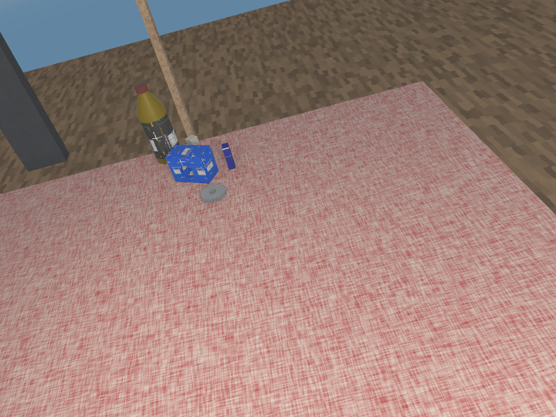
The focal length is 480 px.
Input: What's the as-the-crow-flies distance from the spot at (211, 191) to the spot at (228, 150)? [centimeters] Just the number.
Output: 10
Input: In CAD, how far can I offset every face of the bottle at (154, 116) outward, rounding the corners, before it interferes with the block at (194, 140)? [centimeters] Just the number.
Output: 2
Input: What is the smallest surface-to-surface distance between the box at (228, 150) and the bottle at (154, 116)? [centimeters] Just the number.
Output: 15
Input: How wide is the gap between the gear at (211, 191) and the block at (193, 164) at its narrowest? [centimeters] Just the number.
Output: 2
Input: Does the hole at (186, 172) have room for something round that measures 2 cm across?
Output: yep
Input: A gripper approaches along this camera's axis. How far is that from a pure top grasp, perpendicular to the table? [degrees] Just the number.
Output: 52
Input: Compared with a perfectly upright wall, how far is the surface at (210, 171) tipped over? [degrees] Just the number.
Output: 0
